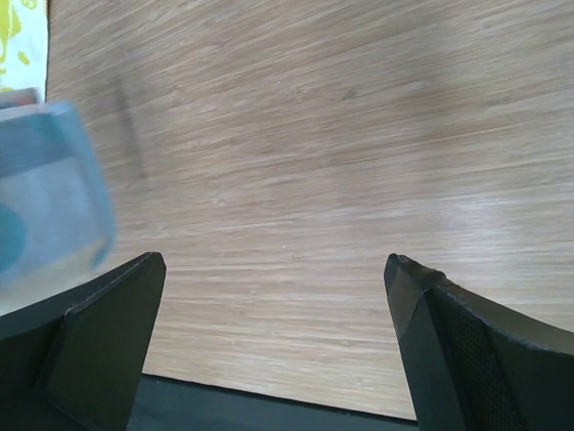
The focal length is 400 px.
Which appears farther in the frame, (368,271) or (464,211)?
(368,271)

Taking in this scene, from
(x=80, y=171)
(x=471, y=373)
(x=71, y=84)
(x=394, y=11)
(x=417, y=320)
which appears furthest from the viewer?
(x=71, y=84)

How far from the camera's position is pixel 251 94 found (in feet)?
0.927

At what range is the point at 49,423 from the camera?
0.254ft

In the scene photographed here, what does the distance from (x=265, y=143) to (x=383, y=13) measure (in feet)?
0.372

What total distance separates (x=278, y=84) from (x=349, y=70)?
5.0cm

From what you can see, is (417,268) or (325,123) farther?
(325,123)

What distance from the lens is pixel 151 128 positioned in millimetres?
337

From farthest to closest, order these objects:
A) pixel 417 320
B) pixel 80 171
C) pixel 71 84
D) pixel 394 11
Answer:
1. pixel 71 84
2. pixel 80 171
3. pixel 394 11
4. pixel 417 320

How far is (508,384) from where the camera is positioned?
0.235 feet

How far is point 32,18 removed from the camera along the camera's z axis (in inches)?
14.15

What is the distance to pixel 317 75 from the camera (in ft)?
0.841

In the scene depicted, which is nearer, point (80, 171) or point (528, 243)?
point (528, 243)

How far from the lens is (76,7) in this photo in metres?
0.334

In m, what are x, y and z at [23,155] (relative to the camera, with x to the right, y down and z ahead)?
(-0.156, -0.036, 0.231)

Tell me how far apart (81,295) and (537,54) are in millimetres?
228

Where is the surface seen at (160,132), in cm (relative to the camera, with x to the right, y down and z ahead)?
(-10.7, -7.0, 33.4)

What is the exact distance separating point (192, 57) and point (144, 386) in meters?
0.373

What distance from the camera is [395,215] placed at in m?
0.261

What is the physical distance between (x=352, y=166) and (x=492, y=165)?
0.082 metres

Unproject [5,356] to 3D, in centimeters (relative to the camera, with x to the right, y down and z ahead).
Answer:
(-4.6, 2.3, 6.4)

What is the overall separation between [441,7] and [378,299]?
18.7cm

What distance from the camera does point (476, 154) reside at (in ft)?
0.748
